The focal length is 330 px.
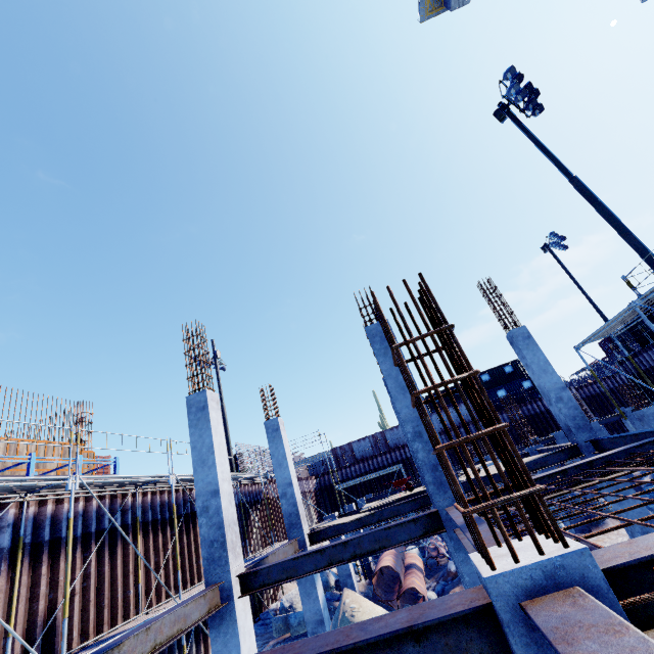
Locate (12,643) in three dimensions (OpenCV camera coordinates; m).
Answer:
(-7.35, 7.39, 7.64)

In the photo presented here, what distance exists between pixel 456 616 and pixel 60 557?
12.0 m

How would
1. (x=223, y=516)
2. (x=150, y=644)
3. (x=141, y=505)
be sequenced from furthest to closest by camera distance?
(x=141, y=505)
(x=223, y=516)
(x=150, y=644)

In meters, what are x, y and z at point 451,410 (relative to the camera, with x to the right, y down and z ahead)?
(13.93, 9.34, 36.69)

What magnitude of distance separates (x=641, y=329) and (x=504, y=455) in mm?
30829

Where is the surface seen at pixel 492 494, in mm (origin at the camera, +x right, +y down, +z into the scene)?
(1253, 1268, 2482)

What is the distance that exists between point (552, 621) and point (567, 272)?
3357 cm

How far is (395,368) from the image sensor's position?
297 inches

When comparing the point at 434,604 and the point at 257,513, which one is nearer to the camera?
the point at 434,604

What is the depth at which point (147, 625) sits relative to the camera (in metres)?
4.75

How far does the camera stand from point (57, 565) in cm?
912

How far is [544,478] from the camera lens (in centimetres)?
630

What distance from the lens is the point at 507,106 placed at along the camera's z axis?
51.7 feet

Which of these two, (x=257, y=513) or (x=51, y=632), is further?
(x=257, y=513)

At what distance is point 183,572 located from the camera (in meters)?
13.3

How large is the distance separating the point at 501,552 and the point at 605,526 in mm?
16475

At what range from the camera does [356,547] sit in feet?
21.6

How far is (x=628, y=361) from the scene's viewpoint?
24219 mm

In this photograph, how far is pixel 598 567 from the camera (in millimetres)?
1795

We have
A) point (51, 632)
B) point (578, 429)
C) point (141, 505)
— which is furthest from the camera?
point (141, 505)

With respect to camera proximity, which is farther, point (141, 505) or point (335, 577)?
point (335, 577)

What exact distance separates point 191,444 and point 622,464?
8738mm

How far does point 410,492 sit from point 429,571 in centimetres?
1096
